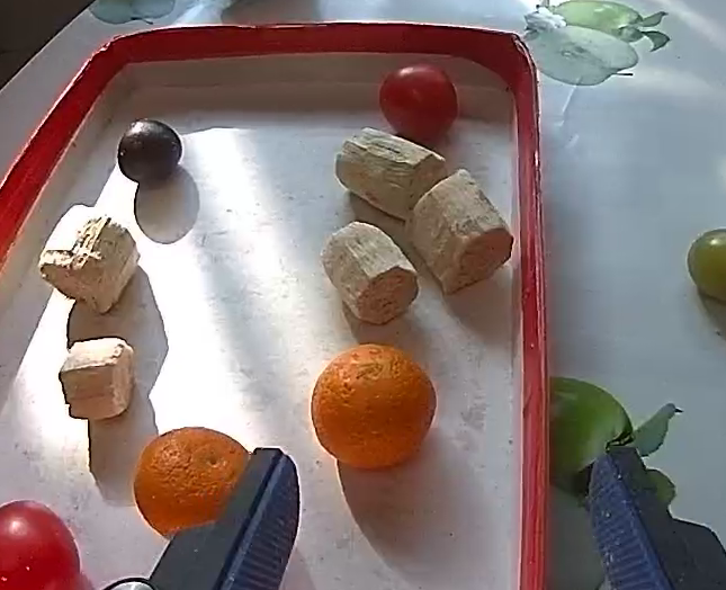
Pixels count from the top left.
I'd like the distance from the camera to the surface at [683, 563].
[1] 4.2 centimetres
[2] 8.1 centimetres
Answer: [2] 8.1 centimetres
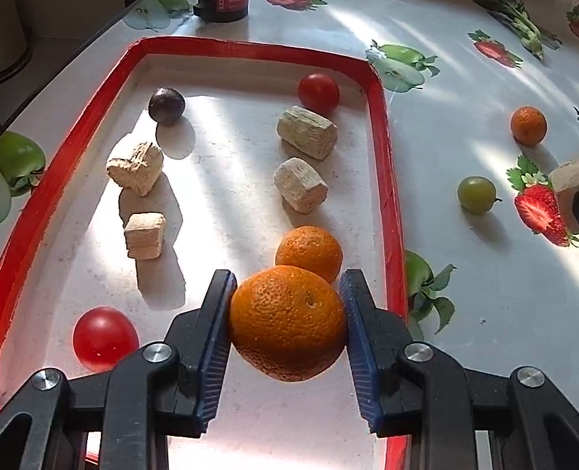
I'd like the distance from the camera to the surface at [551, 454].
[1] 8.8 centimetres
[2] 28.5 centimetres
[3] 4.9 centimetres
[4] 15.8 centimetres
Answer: [3] 4.9 centimetres
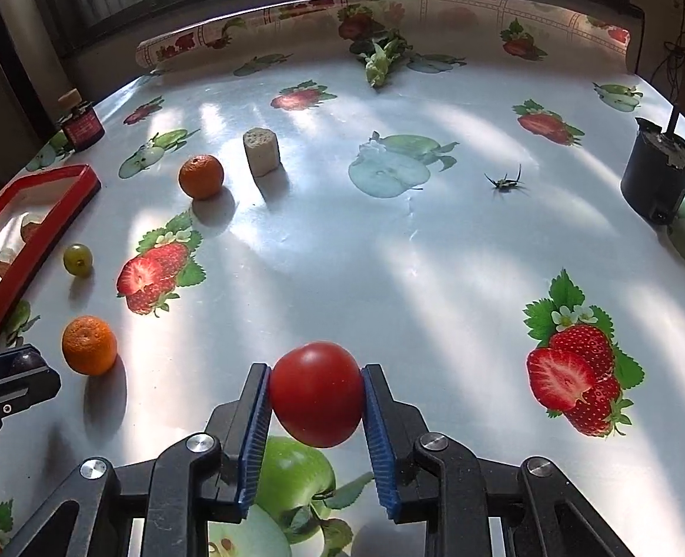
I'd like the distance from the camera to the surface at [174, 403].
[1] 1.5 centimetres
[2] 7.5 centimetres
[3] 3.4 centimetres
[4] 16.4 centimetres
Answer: [4] 16.4 centimetres
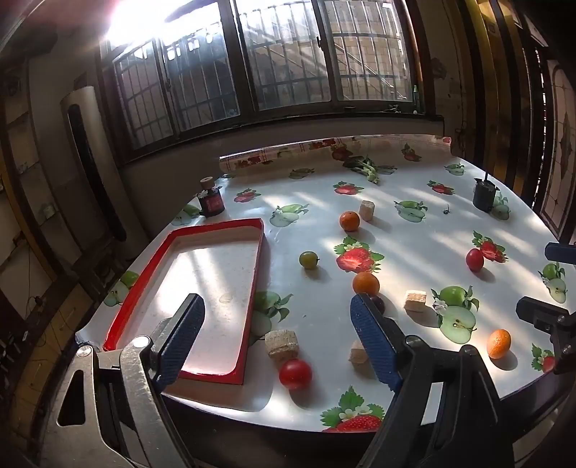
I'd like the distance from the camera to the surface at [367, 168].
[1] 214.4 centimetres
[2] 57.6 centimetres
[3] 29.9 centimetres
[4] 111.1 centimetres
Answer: [2] 57.6 centimetres
